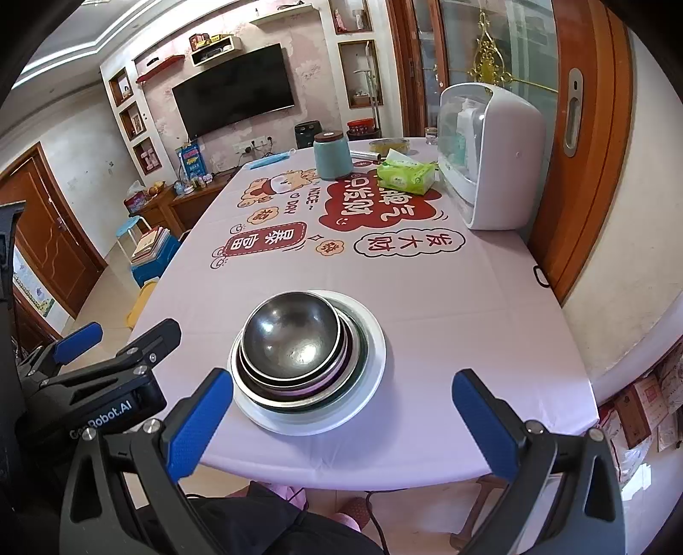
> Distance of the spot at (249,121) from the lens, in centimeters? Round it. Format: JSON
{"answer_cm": 189}
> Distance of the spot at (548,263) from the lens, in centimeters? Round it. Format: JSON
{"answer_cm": 38}
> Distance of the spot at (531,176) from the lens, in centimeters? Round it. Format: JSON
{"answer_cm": 35}
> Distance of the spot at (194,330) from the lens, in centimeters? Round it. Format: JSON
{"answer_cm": 43}
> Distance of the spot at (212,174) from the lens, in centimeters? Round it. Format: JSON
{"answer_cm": 217}
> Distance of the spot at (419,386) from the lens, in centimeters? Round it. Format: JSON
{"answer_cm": 31}
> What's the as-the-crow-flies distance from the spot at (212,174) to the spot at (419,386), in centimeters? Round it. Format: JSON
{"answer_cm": 267}
